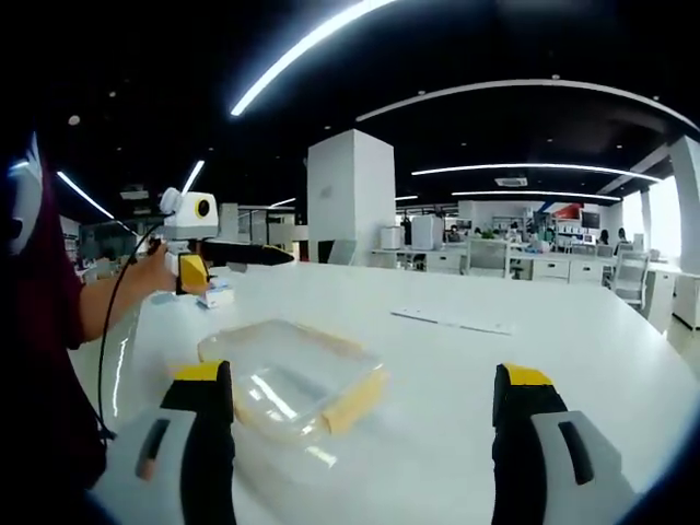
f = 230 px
Is the point at (362, 176) in excess of 500 centimeters from the lens?
no
Is the gap between the camera and the point at (343, 417) smaller than 20 centimeters?
yes
From where this photo was taken, how far away is the point at (440, 92) (cm)? A rough figure will do. Reply in plain English.
From the lens, the point at (440, 92) is about 209 centimeters away.
Quick one: depth of the point at (520, 207) (cm)? A rough figure will do. Reply in plain English.
Along the camera's viewing axis, the point at (520, 207) is 543 centimeters out.
Where along the depth axis is the point at (372, 230), counting from the camera (cm)? A rough figure will do. Reply in plain English.
The point at (372, 230) is at a depth of 345 centimeters.
Along the viewing direction, how far away is the point at (359, 415) (cm)? A rough figure will do. Reply in plain English.
The distance between the camera and the point at (359, 415) comes out to 15 centimeters.
is the point at (388, 273) closer than 200 centimeters to the camera
yes
